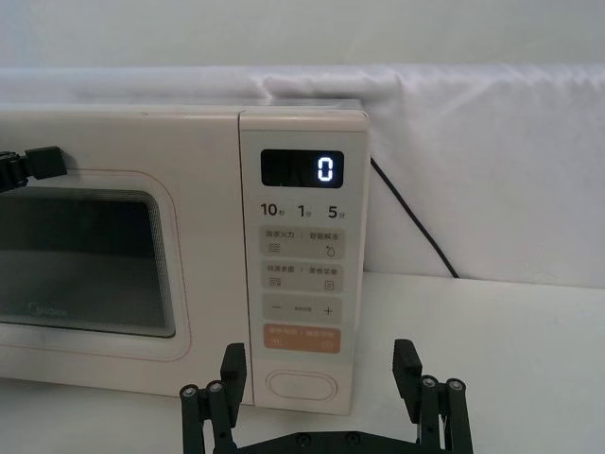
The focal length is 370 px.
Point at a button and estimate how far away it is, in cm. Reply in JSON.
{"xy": [303, 385], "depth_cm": 29.2}
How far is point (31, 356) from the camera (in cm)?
32.7
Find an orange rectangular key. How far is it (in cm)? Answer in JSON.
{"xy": [303, 338], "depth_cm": 27.6}
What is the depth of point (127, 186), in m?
0.252
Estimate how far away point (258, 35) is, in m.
0.539
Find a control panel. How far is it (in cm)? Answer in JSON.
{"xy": [303, 284], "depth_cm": 25.9}
